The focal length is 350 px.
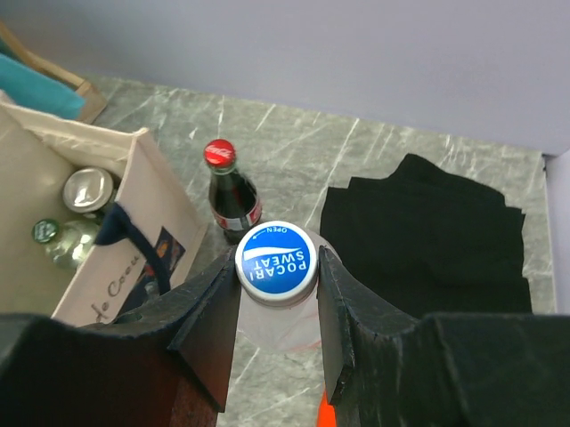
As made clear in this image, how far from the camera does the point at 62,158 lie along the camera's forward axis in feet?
1.272

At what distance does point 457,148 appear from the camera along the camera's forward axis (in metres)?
0.602

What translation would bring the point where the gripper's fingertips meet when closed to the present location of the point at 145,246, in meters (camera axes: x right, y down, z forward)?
(-0.122, 0.012, 0.154)

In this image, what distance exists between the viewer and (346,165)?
0.583 metres

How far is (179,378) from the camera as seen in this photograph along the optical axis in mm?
70

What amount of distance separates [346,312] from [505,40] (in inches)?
19.78

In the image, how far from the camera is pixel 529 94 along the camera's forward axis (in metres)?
0.505

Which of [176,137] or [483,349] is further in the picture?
[176,137]

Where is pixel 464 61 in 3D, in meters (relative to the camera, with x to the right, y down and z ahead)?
(0.238, -0.207, 0.477)

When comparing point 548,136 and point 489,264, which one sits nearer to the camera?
point 489,264

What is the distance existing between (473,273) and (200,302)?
1.608ft

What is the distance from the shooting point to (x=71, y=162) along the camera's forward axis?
0.398 meters

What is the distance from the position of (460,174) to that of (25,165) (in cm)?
60.0

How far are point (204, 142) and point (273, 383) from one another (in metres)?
0.388

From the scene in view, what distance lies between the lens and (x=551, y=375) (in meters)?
0.030

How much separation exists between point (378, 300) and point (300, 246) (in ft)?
0.127

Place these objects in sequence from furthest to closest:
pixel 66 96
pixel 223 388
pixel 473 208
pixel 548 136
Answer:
pixel 548 136 → pixel 473 208 → pixel 66 96 → pixel 223 388

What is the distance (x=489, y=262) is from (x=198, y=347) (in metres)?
0.513

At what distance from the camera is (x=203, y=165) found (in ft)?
1.887

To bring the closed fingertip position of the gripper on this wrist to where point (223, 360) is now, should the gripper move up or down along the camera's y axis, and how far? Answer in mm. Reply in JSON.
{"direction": "down", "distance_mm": 28}

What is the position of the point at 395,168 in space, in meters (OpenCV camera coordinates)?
(0.174, -0.072, 0.584)

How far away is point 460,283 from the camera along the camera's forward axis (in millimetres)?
485

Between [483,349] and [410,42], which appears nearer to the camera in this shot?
[483,349]

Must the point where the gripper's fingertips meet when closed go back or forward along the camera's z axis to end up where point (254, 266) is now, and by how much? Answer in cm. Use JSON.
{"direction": "back", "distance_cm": 2.8}

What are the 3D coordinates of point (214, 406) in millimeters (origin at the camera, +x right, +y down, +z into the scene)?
(-22, 55, 98)

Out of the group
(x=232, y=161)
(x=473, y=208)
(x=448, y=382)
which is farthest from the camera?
(x=473, y=208)

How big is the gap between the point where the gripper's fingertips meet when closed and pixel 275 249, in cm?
2.8
